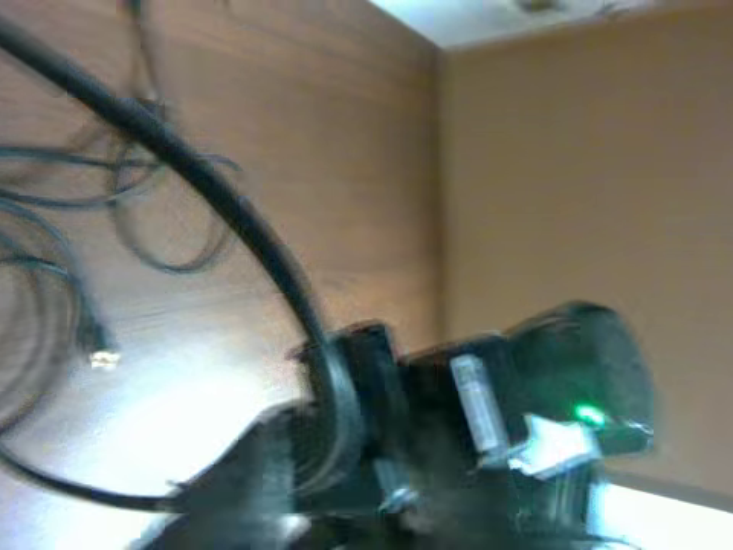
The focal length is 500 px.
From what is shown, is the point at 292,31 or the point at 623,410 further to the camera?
the point at 292,31

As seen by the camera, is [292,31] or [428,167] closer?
[292,31]

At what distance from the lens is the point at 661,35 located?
81.9 cm

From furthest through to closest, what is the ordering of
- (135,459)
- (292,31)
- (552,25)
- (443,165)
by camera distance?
1. (443,165)
2. (552,25)
3. (292,31)
4. (135,459)

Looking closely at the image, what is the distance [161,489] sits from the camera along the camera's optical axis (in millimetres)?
450

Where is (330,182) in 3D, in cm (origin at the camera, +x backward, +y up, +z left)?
(-68.1, 12.7, 4.9)

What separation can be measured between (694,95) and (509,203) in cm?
34.0

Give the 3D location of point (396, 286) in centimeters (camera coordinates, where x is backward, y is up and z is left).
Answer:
(-85.6, -2.0, -5.1)

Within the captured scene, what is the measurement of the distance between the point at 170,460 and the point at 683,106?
0.91m

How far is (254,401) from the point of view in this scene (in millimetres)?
556

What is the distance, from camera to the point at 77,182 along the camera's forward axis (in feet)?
1.25

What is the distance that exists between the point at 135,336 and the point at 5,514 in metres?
0.15

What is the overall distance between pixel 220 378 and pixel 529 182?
697 mm

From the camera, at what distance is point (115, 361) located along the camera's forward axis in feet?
1.34

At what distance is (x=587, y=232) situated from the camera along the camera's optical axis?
2.970 feet

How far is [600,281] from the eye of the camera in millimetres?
902

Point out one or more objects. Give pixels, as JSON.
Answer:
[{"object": "green light", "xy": [585, 413]}]

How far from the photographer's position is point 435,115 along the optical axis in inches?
39.05
